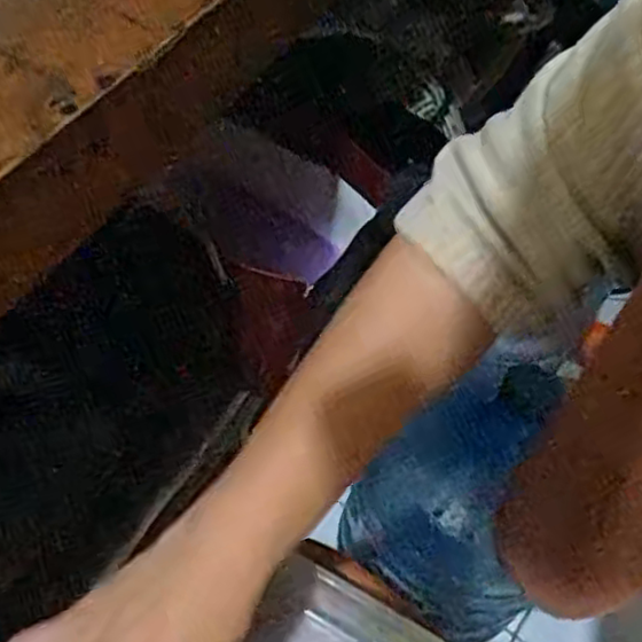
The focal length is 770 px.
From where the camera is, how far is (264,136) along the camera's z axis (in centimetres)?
66.7

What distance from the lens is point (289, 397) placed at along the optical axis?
358 millimetres

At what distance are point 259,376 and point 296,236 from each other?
0.439 feet

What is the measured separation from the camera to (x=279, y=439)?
13.79 inches

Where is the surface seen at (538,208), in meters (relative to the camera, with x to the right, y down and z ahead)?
(0.093, -0.049, 0.328)

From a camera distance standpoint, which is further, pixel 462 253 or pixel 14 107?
pixel 462 253

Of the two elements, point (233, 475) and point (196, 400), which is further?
point (196, 400)

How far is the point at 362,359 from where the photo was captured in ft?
1.184

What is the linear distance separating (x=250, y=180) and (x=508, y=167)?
0.354 metres

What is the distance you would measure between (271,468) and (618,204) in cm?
18.5

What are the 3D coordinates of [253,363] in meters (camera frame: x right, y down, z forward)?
(-0.061, 0.039, 0.699)

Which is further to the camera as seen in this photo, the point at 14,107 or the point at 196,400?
the point at 196,400

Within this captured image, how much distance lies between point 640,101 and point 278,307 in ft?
1.461

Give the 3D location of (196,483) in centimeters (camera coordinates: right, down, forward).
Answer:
(-11.0, 14.4, 68.4)

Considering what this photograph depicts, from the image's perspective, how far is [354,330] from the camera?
0.370m

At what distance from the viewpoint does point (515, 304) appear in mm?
347

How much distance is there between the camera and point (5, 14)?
31.4 cm

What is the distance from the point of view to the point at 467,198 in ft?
1.149

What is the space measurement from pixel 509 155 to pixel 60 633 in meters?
0.295

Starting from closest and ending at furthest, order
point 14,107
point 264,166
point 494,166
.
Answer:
point 14,107 → point 494,166 → point 264,166

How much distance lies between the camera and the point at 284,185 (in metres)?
0.665

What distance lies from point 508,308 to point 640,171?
87mm

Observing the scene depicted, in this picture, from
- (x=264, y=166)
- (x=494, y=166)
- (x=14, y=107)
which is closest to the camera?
(x=14, y=107)
